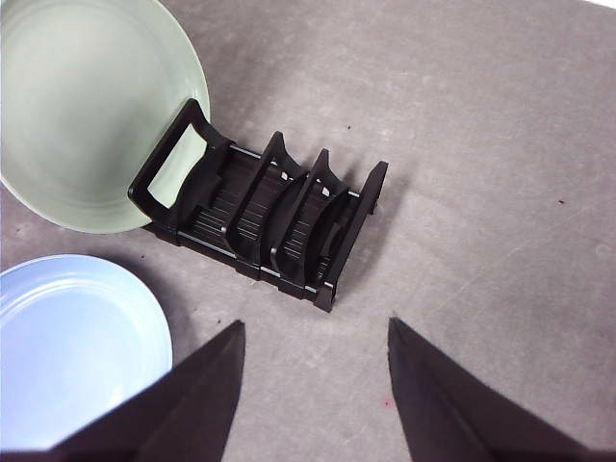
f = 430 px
left or right of the jaws: the green plate at pixel (87, 106)
a) left b) right

a

Fingertips: closer than 60cm to the blue plate at pixel (66, 337)?
a) No b) Yes

b

Looking at this photo, what's the depth of the green plate at pixel (87, 106)?
a) 35cm b) 20cm c) 59cm

a

From the wrist camera's point of view, how high or low is the green plate at pixel (87, 106) relative to the gripper's aim?
a) down by 4cm b) up by 4cm

b

